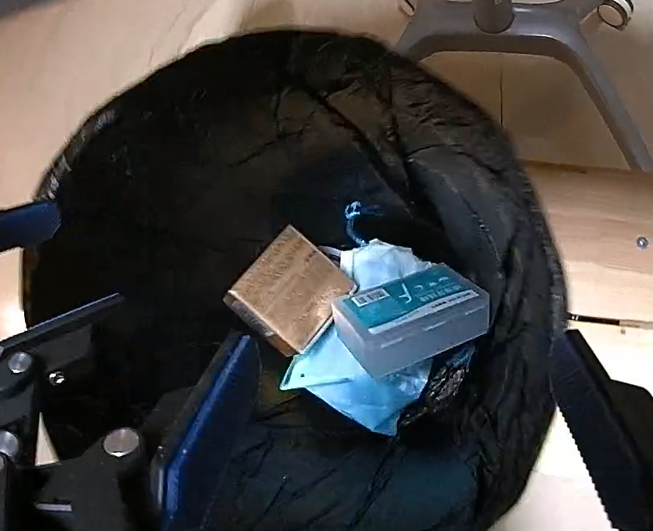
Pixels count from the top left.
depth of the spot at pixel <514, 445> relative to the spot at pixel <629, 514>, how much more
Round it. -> 9cm.
